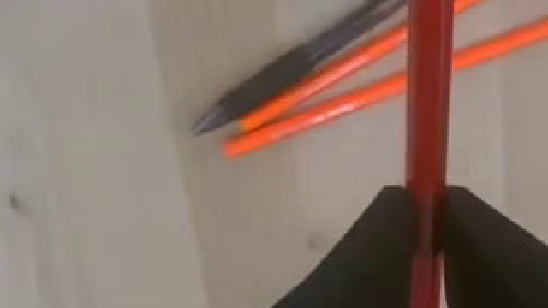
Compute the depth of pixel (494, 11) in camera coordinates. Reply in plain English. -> From where the picture was taken, pixel (494, 11) is about 8.7 in away.
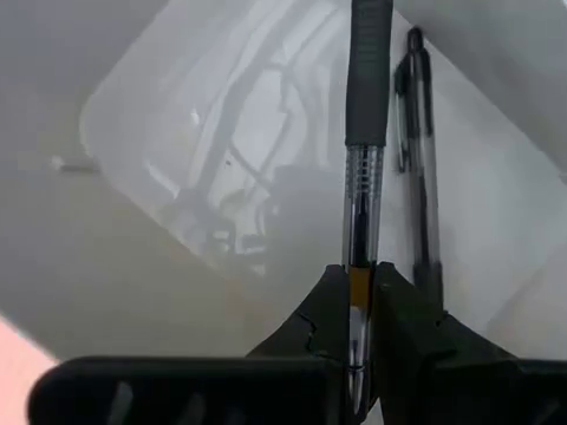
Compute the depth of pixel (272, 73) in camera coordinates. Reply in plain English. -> From where the picture was taken, pixel (272, 73) is about 5.8 in away.
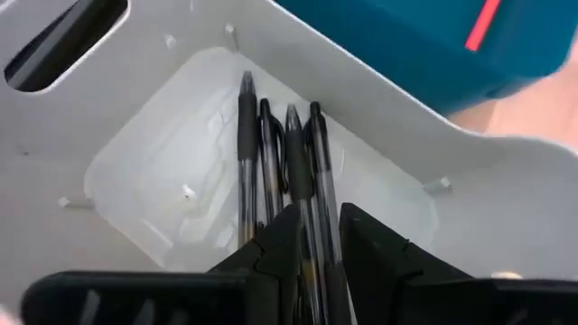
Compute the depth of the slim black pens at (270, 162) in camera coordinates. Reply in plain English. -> From where the picture was taken, the slim black pens at (270, 162) is about 6.3 in away.
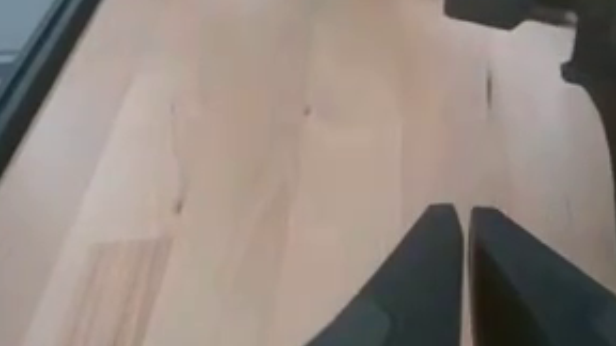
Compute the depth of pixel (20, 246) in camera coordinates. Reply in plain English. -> From where the picture was taken, pixel (20, 246) is about 12.3 in away.
